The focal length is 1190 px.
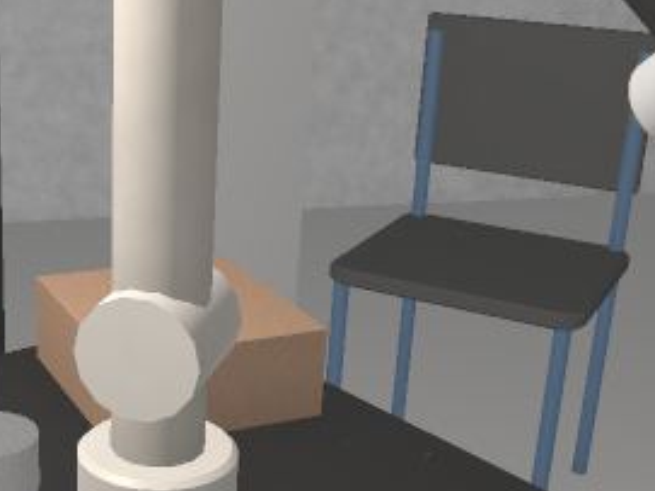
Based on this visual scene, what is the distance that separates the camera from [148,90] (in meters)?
0.655

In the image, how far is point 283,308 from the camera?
35.61 inches

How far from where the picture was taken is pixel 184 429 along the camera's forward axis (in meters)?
0.725

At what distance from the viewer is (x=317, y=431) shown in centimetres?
86.8

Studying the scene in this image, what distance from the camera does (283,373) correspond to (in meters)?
0.865
